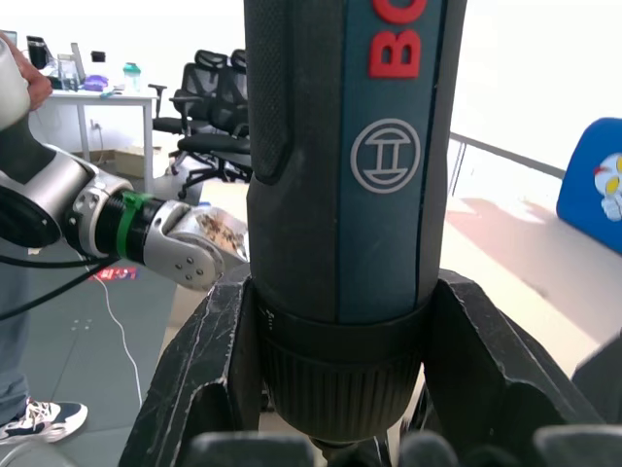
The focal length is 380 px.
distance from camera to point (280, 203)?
6.5 centimetres

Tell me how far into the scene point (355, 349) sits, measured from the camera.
7.1 centimetres

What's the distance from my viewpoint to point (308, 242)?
6.5 centimetres

